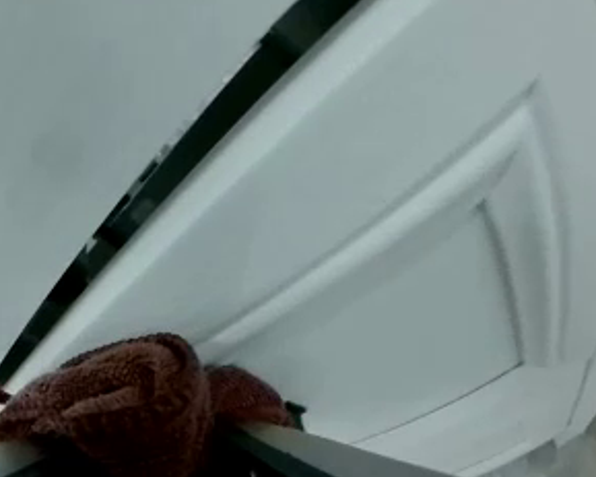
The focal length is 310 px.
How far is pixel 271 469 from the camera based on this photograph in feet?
0.238

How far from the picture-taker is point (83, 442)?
0.058 metres

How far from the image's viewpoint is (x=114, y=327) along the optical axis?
0.079 meters

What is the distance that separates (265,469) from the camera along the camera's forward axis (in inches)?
2.90

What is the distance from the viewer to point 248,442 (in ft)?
0.274
